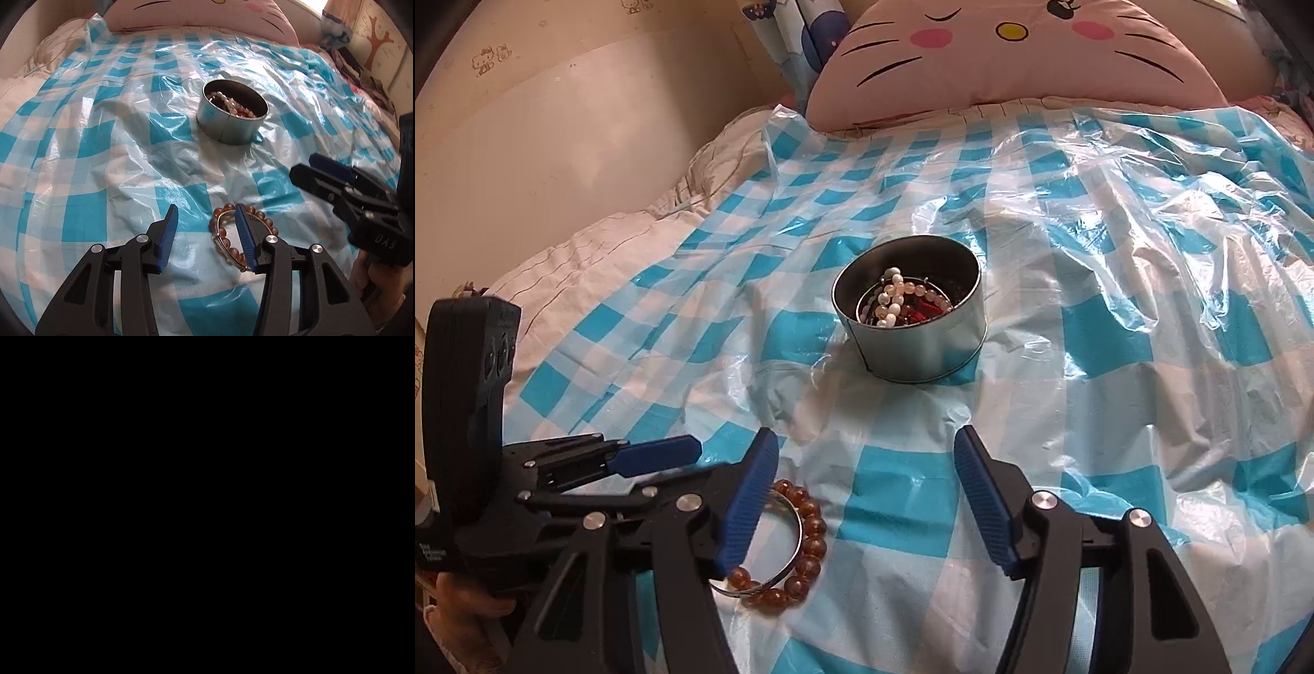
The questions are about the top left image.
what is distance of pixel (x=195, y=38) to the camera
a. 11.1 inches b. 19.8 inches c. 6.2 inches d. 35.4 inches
b. 19.8 inches

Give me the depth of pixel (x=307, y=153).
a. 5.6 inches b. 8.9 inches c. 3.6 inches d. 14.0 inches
b. 8.9 inches

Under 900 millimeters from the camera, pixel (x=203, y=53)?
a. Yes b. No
a. Yes

